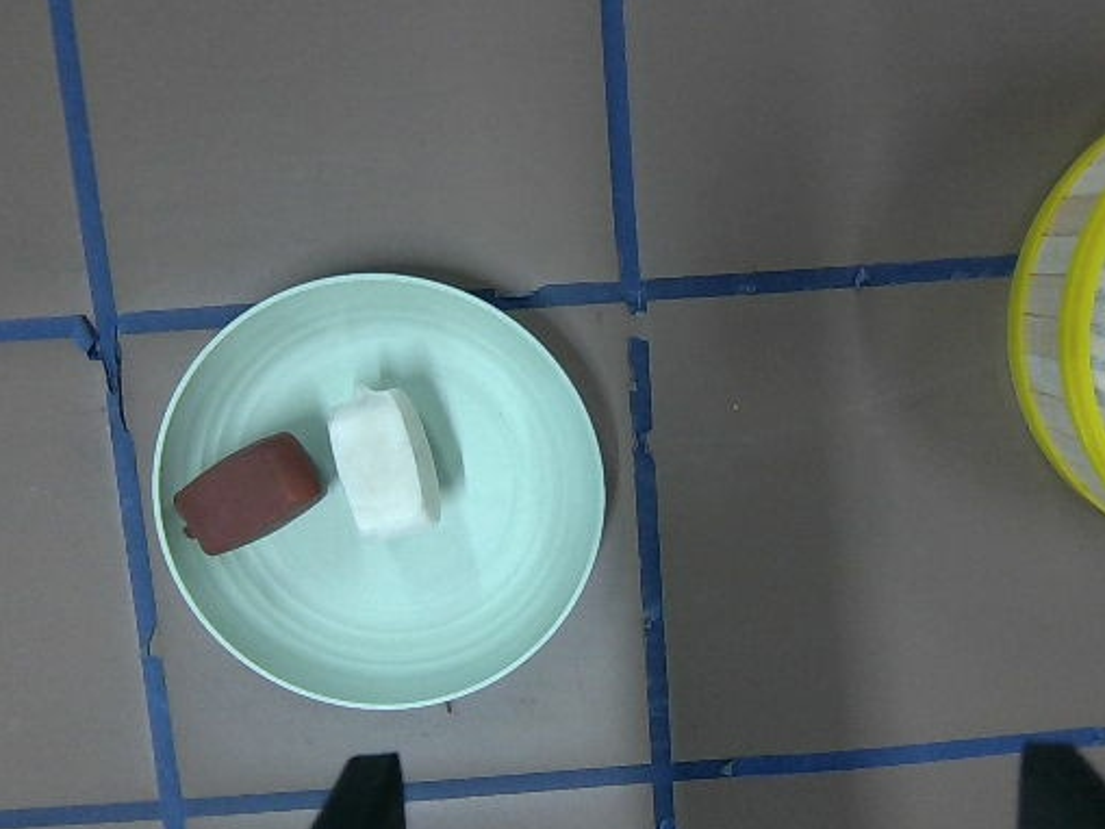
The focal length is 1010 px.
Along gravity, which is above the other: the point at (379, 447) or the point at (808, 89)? the point at (379, 447)
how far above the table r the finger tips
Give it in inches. ~12.7 inches
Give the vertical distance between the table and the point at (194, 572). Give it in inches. ~0.9 inches
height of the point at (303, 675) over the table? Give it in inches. ~0.7 inches
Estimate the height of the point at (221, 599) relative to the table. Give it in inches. ~0.7 inches
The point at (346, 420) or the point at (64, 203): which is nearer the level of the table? the point at (64, 203)
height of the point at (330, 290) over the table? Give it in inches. ~0.9 inches
